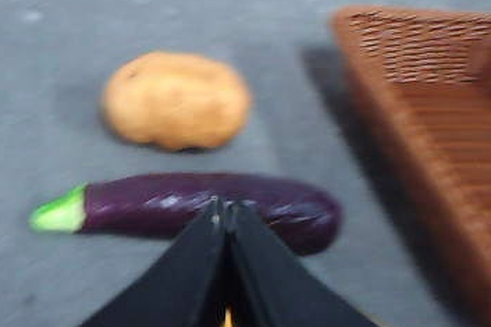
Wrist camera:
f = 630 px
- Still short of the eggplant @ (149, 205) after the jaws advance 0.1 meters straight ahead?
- yes
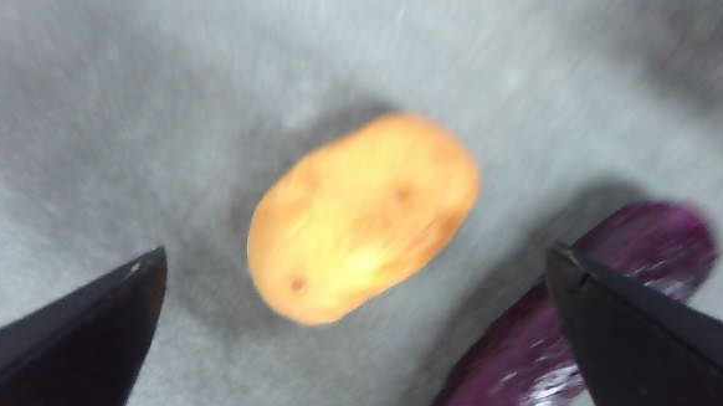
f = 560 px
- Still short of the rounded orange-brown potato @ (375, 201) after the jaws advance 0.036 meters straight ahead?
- yes
